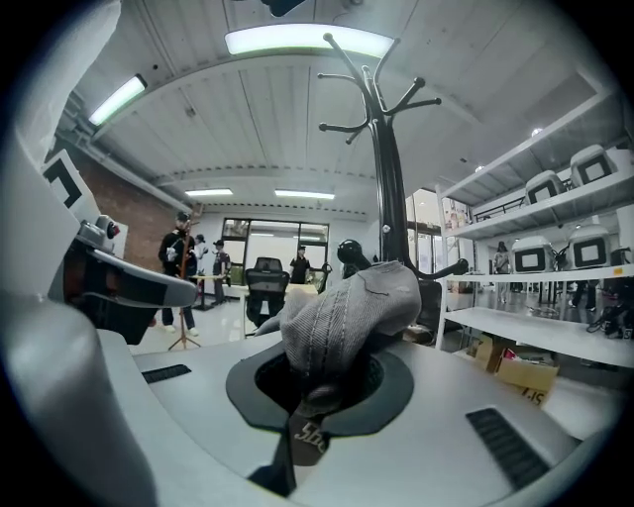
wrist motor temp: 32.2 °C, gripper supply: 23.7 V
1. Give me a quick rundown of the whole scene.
It's a fisheye view of a bright indoor workspace with a black coat rack, an office chair and white shelving with boxy white units on it. A grey fabric item is right in front of the camera. Several people are standing in the background toward the left and center.
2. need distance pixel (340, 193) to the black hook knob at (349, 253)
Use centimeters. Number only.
353
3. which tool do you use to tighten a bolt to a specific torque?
A torque wrench
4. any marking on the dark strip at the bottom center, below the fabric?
Yes, it has white script-style lettering on it.
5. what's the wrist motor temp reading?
The wrist motor temp is 32.2 °C.
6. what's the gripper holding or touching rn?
It's at a grey fabric item with stitched seams that looks like a cap.
